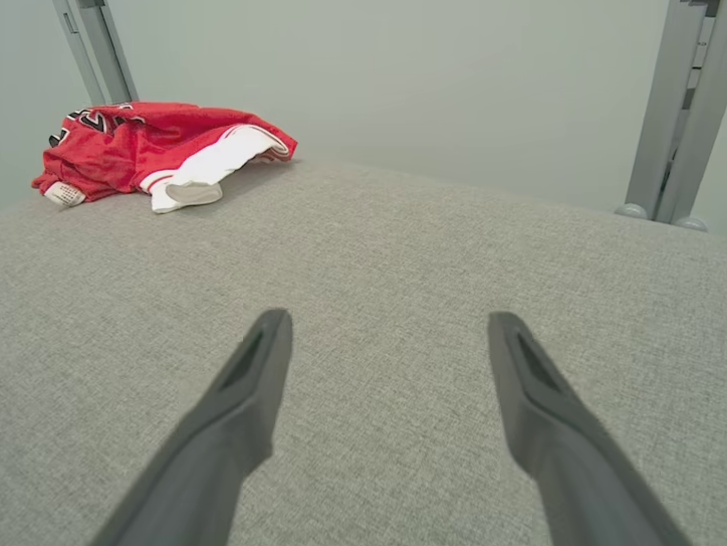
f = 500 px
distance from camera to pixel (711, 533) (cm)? 15.6
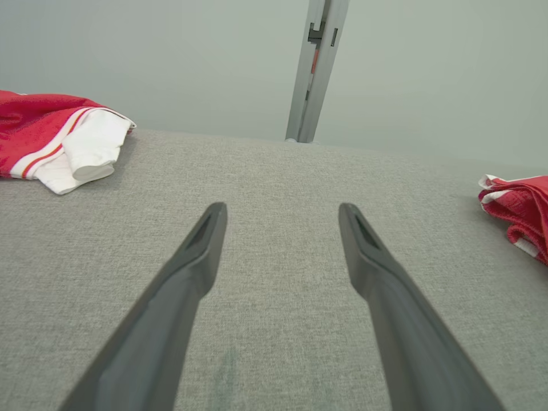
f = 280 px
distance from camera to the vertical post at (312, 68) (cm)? 61.6
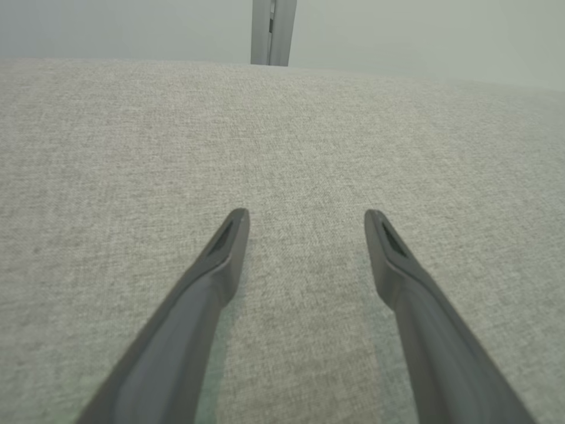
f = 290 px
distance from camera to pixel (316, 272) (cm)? 10.8
